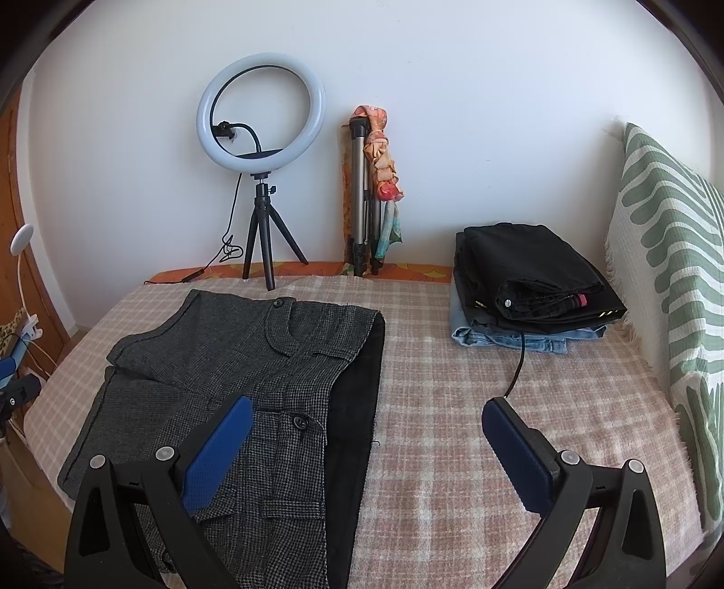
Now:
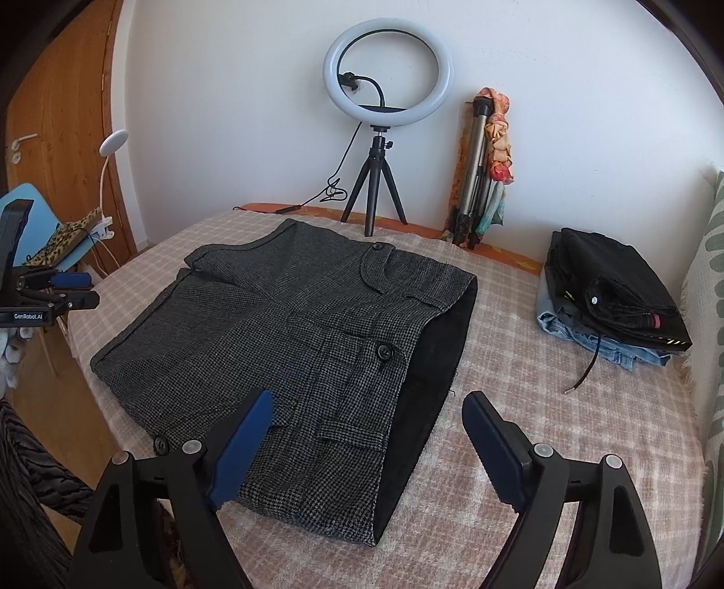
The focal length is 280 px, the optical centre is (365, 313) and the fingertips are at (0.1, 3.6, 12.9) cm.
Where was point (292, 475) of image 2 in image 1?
[251, 558]
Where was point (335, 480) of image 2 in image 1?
[288, 555]
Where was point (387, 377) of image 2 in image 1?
[308, 446]
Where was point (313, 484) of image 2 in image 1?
[269, 562]
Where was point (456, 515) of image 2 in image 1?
[410, 555]
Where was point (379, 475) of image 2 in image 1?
[324, 541]
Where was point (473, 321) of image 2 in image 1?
[386, 357]
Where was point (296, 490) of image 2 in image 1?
[257, 572]
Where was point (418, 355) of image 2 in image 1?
[333, 417]
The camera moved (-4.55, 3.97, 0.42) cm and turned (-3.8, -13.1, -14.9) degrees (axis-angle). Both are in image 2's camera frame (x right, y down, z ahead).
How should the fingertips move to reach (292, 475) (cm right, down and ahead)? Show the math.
Match in image 1: (251, 558)
Lens distortion: too large to triangulate
Estimated depth ≈ 16.4 cm
Right of the camera ≈ -5.0 cm
Down from the camera ≈ 11.1 cm
Offset = (right, down, depth) − fingertips = (-5.0, 11.1, 16.4) − (0.1, 3.6, 12.9) = (-5.1, 7.5, 3.5) cm
Between the fingers? no
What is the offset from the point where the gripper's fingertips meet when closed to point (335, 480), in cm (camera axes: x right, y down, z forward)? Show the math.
Match in image 1: (288, 555)
Lens distortion: too large to triangulate
Estimated depth ≈ 16.6 cm
Right of the camera ≈ -2.0 cm
Down from the camera ≈ 11.4 cm
Offset = (right, down, depth) − fingertips = (-2.0, 11.4, 16.6) − (0.1, 3.6, 12.9) = (-2.1, 7.8, 3.7) cm
Between the fingers? no
